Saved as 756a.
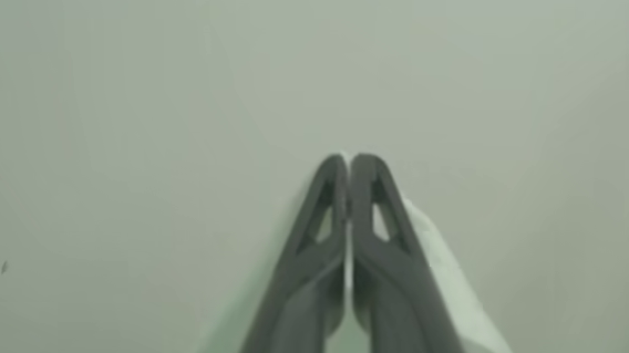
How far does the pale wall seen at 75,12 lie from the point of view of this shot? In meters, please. 0.405 metres
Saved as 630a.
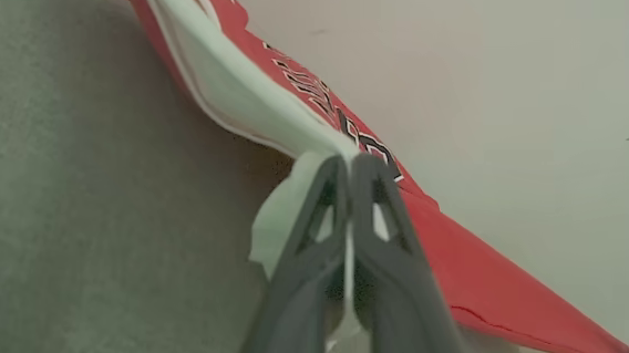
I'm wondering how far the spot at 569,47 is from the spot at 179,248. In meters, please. 0.484 metres
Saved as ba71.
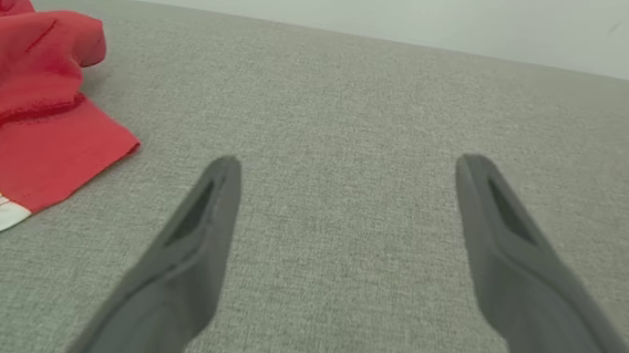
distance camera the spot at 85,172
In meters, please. 0.255 metres
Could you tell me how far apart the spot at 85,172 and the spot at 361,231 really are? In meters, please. 0.133 metres
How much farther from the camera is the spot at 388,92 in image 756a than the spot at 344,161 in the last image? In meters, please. 0.165 metres
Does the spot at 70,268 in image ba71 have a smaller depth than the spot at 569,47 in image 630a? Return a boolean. true
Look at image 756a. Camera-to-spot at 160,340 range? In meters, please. 0.464 metres
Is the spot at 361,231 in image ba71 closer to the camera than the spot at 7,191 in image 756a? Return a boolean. true
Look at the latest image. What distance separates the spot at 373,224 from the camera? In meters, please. 0.246 metres
